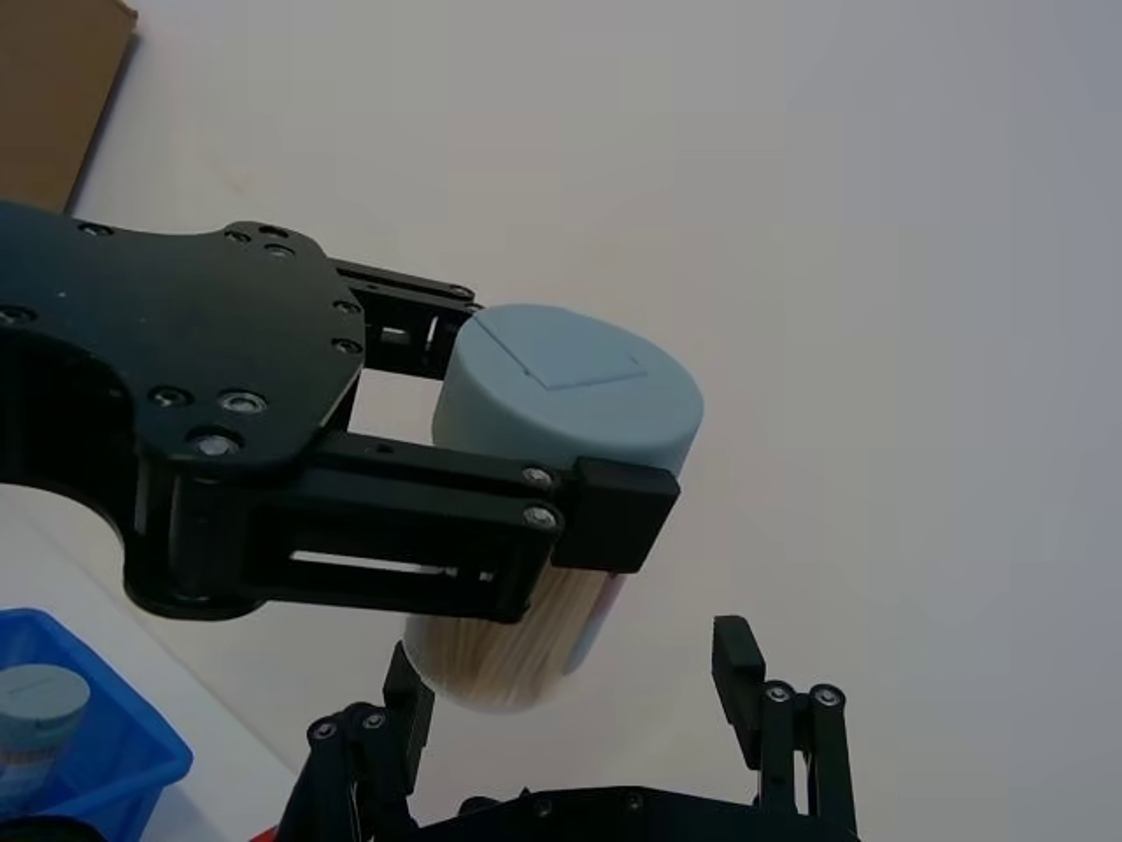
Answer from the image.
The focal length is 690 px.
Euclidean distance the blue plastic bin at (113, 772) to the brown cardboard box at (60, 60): 65.7 centimetres.
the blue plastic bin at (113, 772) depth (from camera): 40.9 centimetres.
